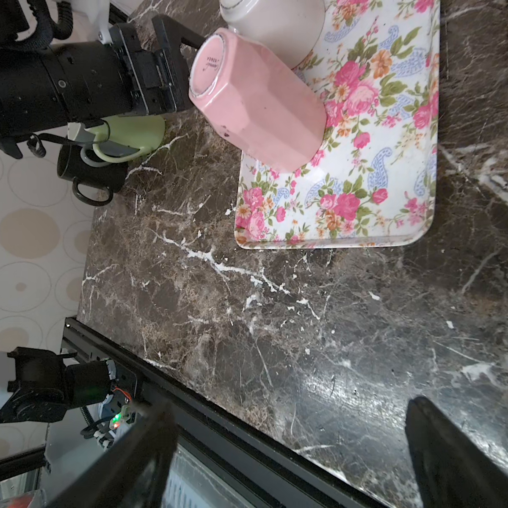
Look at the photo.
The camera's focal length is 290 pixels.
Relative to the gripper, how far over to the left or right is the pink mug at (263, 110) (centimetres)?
2.2 cm to the left.
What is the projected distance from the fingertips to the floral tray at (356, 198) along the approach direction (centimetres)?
It's 18.5 cm.
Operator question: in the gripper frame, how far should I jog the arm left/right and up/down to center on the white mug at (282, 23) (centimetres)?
You'd move 0.6 cm to the left and 14.9 cm up.
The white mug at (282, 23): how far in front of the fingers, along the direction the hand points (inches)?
11.2 in along the approach axis.
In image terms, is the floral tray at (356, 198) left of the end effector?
no
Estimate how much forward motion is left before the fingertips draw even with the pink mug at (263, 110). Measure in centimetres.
Around 20.8 cm forward.
